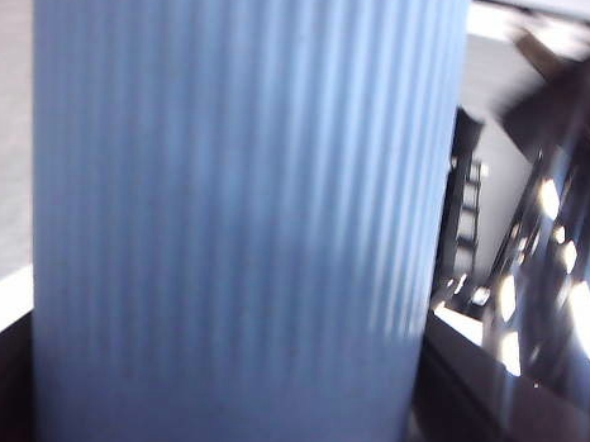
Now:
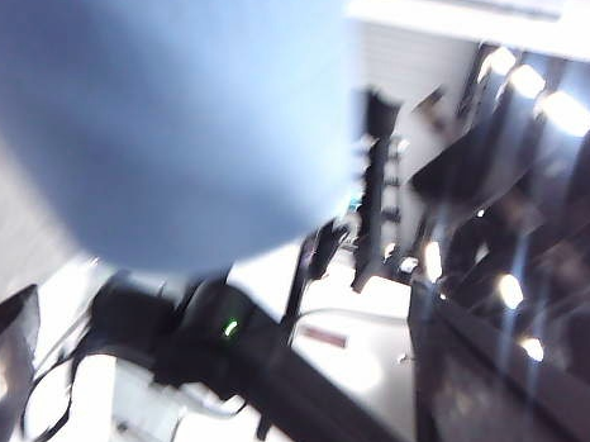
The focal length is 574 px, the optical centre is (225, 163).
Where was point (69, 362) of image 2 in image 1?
hidden
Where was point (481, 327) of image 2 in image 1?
on the gripper
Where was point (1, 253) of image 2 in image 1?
hidden
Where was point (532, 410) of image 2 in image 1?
on the gripper
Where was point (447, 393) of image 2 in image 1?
on the gripper
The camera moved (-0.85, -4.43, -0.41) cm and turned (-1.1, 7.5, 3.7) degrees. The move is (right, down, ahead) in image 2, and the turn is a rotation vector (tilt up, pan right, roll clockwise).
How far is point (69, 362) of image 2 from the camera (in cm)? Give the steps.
In image 1: hidden, so can't triangulate
Depth by eye ≈ 46.1 cm
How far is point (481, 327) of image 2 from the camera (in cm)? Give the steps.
In image 1: it moves with the camera, so can't triangulate
Depth by eye ≈ 10.5 cm
